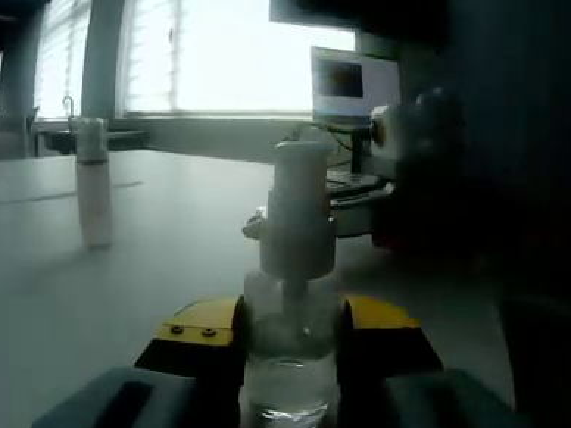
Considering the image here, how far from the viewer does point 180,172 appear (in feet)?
2.312

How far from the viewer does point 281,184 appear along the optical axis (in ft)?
0.291

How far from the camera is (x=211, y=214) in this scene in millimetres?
401

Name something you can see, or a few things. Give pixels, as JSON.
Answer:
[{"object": "small clear pump bottle", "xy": [290, 375]}]

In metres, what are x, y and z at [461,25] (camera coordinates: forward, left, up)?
(0.803, -0.617, 0.614)

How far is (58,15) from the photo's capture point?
8.044 ft

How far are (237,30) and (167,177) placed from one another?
3.730ft

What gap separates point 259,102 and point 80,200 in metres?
1.289

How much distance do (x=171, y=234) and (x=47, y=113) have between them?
12.248 feet

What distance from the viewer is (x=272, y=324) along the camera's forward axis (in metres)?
0.093

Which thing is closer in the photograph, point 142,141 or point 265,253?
point 265,253

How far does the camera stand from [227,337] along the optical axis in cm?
8.6

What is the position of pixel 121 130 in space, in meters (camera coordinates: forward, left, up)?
(1.909, 1.146, 0.549)

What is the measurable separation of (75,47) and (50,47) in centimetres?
91.6

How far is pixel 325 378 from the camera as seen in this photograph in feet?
0.315

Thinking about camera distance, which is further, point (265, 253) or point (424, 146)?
point (424, 146)

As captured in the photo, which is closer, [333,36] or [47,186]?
[47,186]

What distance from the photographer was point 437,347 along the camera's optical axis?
15.2 centimetres
